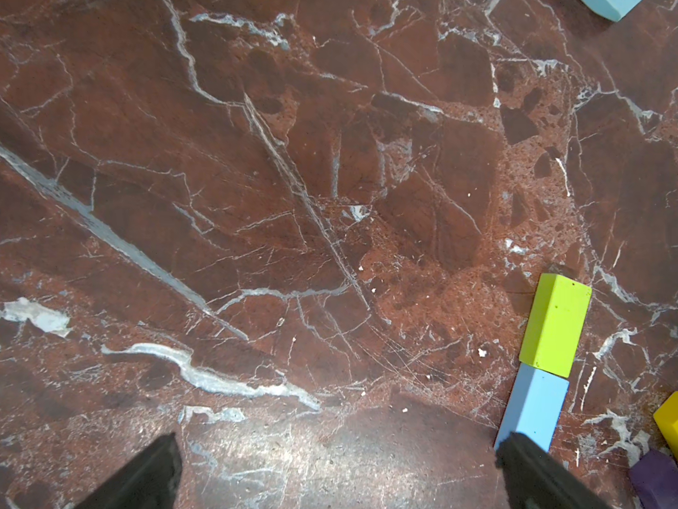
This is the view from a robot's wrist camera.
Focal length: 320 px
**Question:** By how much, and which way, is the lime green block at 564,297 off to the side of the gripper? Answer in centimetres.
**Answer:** Roughly 14.9 centimetres right.

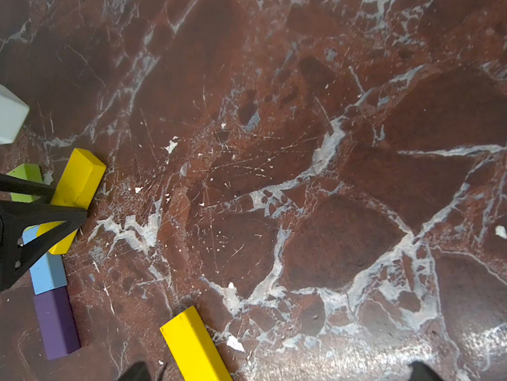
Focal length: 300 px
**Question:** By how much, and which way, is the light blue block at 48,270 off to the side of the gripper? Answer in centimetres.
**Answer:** Roughly 22.4 centimetres left.

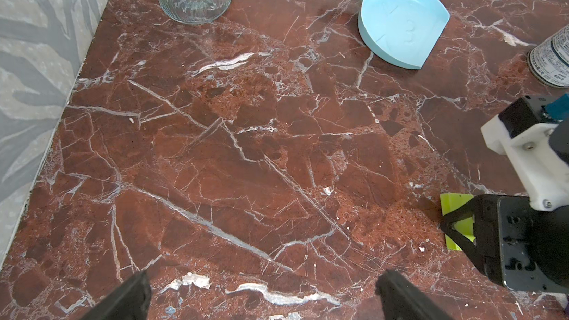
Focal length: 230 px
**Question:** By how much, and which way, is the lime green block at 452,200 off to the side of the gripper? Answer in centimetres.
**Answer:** Roughly 22.4 centimetres right.

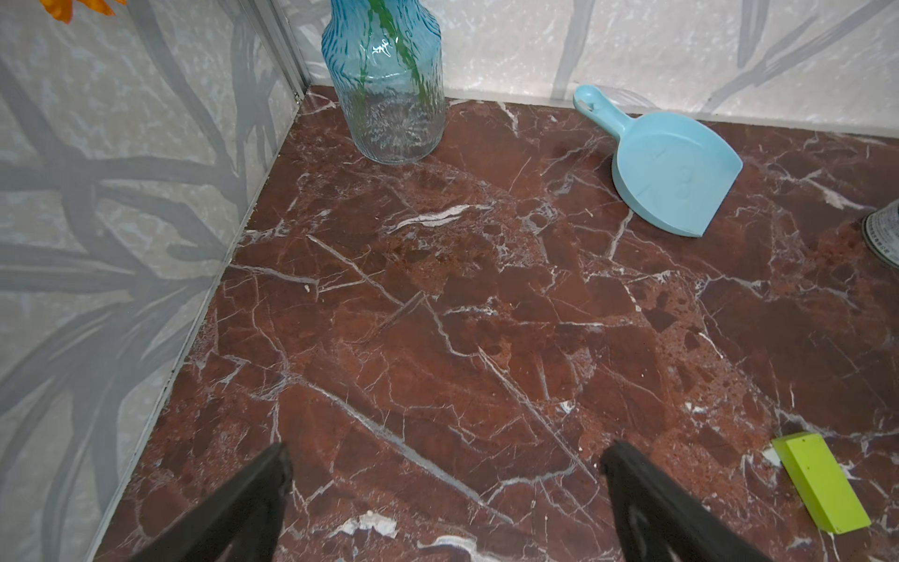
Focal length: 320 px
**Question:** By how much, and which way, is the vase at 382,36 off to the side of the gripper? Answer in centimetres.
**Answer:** Roughly 6.3 centimetres left.

